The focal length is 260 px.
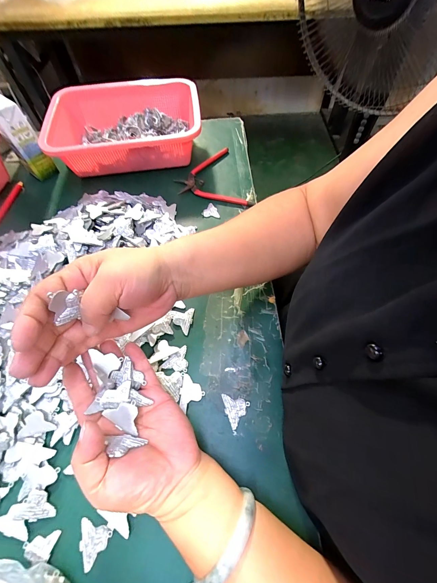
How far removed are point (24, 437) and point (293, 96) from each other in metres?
2.37

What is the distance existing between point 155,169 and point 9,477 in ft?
1.57

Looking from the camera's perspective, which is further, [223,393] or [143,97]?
[143,97]

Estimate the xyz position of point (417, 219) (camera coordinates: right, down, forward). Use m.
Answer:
(0.124, -0.045, 0.162)

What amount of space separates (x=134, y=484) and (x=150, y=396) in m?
0.07

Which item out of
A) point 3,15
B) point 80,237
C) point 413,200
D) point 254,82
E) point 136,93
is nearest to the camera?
point 413,200

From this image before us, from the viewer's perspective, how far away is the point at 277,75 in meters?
1.77

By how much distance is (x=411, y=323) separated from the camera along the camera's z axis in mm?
144

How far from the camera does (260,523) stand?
196 millimetres

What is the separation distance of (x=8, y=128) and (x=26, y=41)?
1.30m

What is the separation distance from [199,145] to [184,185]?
0.392 ft

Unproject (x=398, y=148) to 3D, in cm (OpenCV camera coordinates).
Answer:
(12.5, -10.0, 18.1)

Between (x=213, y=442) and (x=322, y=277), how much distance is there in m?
0.20

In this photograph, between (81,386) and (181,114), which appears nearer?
(81,386)

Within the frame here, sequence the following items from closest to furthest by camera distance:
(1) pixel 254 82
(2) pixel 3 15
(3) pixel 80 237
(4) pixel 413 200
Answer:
(4) pixel 413 200 → (3) pixel 80 237 → (2) pixel 3 15 → (1) pixel 254 82

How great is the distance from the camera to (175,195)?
0.44 m

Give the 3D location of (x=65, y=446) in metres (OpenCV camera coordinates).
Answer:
(-0.159, 0.160, 0.269)

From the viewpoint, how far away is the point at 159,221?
393mm

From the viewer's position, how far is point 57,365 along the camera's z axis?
20.3cm

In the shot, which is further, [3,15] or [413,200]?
[3,15]

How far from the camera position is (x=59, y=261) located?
1.131 ft

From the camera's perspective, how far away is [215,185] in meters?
0.47

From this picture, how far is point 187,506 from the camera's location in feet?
0.62
